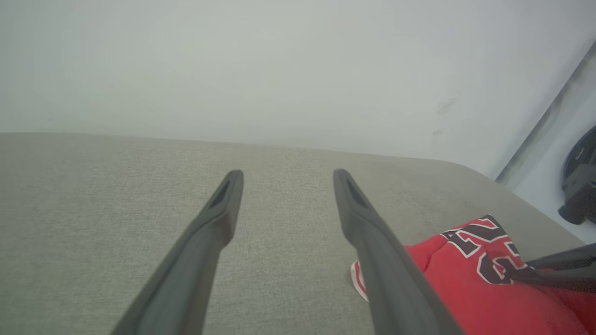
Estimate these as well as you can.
Input: Measure the point at (64, 231) to the garment at pixel (466, 288), straight line.
Output: It comes to 40.6 cm.
Input: Camera-to-garment at pixel (466, 288) range?
Output: About 24.0 cm from the camera.
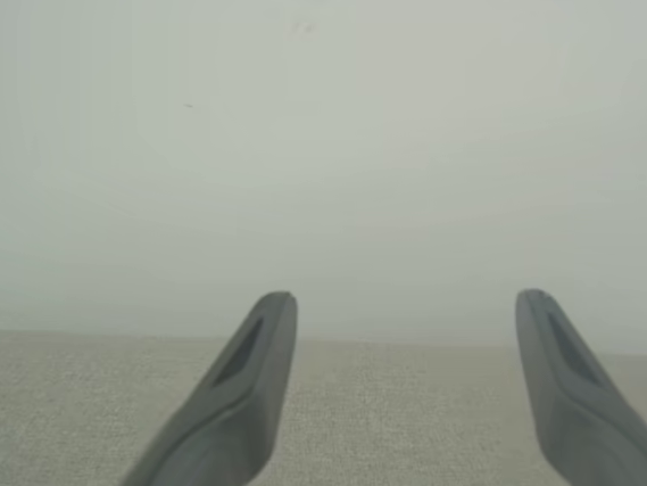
Input: Measure the point at (162, 368) to the point at (26, 244), straight line.
Output: It comes to 30.0 cm.
Input: Camera-to-point at (257, 400) range?
Output: About 8.4 cm from the camera.
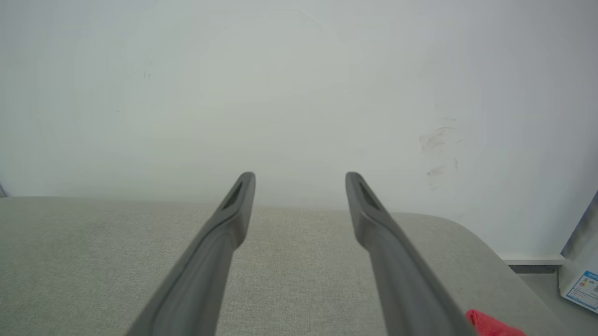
Input: Measure the point at (490, 42) to the point at (476, 64), straight line.
Output: It comes to 5.2 cm.
Input: Camera-to-point at (497, 306) range?
Output: About 28.2 cm from the camera.
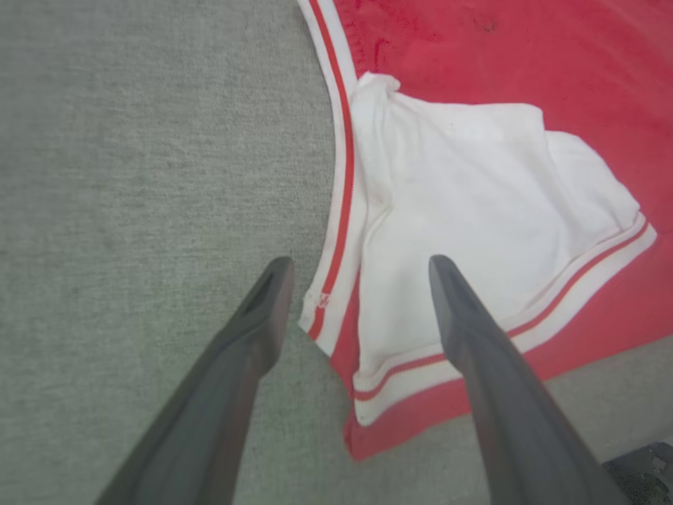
Input: Measure the white sleeve at pixel (475, 210) to the point at (455, 416), straight line.
Output: It comes to 8.5 cm.
Input: Camera-to-white sleeve at pixel (475, 210) range?
Output: About 14.2 cm from the camera.
